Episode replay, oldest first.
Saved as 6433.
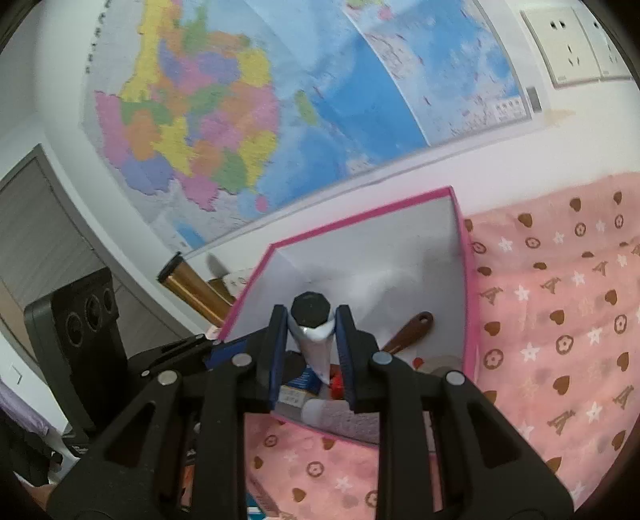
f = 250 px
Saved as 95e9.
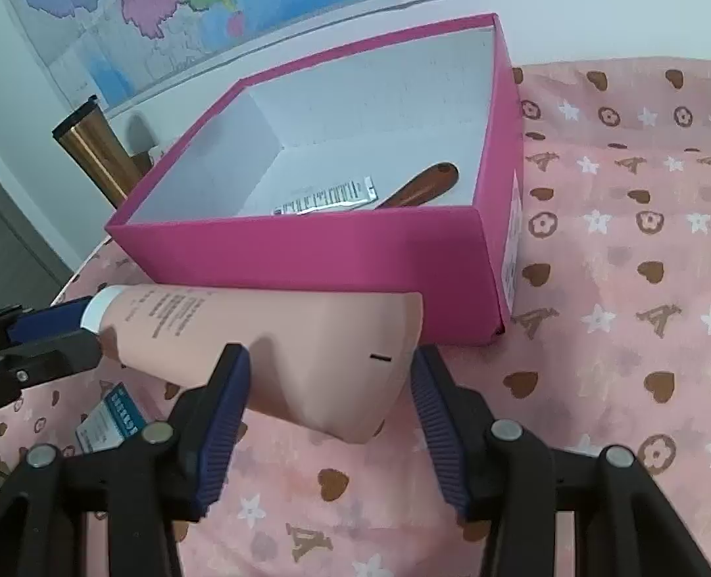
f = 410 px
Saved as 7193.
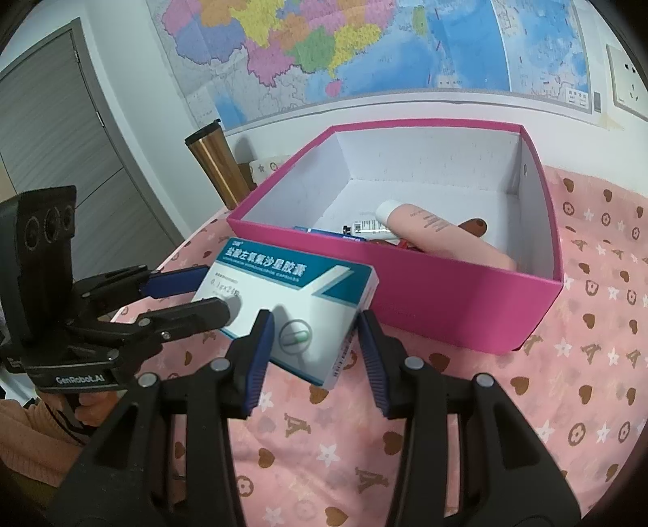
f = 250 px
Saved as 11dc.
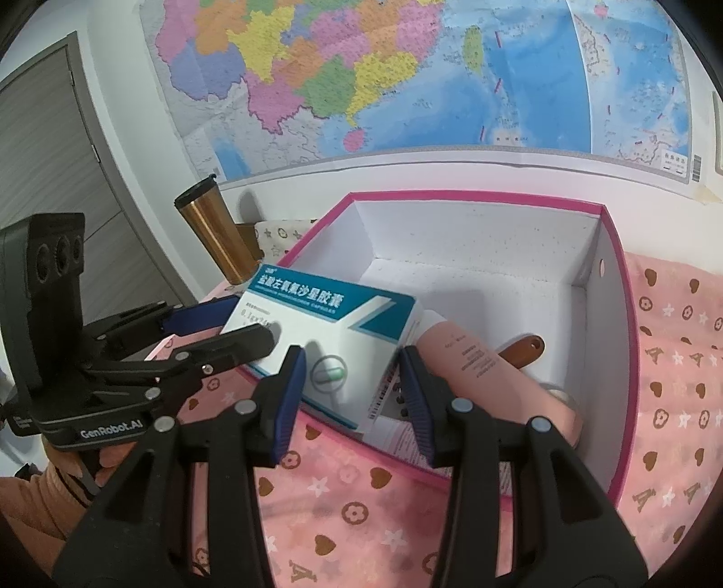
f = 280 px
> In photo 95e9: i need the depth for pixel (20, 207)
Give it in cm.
105.4
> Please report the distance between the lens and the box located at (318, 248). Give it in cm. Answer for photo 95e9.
19.5
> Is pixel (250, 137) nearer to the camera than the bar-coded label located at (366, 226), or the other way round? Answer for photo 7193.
bar-coded label located at (366, 226)
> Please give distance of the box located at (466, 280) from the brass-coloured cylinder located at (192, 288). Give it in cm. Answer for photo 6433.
51.6
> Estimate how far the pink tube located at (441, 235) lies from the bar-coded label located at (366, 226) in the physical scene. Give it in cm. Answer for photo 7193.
10.2
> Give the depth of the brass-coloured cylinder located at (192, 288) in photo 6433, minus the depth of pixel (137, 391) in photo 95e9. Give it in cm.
20.6
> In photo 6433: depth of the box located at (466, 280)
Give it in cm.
14.4
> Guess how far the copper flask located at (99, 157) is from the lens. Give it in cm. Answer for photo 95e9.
46.5
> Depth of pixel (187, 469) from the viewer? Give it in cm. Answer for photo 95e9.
6.8
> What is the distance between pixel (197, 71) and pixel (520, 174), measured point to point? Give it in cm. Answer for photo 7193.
70.7
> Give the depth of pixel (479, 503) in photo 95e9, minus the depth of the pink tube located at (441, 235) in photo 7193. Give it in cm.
-13.7
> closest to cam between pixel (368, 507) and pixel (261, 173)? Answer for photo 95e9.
pixel (368, 507)
